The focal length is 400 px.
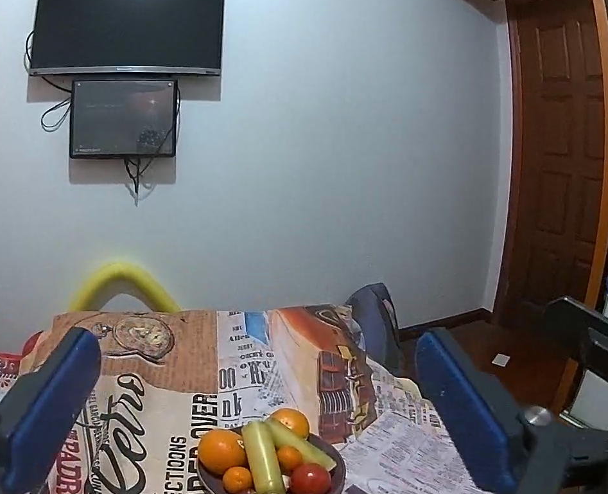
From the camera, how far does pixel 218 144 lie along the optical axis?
4.834 feet

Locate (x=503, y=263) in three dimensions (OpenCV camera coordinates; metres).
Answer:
(1.226, 0.114, 2.208)

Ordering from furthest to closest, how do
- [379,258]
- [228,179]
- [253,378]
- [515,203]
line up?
1. [515,203]
2. [379,258]
3. [228,179]
4. [253,378]

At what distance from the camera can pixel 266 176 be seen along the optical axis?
1.583 metres

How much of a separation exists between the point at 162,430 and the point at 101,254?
1044 millimetres

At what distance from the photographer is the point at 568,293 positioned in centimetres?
178.9

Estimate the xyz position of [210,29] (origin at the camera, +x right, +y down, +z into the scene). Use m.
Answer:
(-0.337, -0.815, 1.288)

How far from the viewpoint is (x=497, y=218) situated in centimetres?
222.6

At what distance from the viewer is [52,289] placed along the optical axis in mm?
1311

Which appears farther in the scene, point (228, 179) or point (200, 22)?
point (228, 179)

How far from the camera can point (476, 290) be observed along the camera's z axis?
7.614ft

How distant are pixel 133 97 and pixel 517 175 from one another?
2.047m

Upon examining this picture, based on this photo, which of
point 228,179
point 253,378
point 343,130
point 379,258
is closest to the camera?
point 253,378

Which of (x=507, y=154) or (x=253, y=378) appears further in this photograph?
(x=507, y=154)

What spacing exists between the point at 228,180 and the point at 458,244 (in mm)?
1363

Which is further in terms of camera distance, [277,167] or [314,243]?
[314,243]

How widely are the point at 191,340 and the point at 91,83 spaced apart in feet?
3.254

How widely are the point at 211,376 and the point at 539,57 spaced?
7.437 ft

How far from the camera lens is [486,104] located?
2.043 m

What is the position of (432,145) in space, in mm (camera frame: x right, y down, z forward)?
(671, -509, 1918)

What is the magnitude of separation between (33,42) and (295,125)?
3.618ft

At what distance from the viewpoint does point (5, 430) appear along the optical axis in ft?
0.206

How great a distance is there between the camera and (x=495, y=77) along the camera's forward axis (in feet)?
6.693
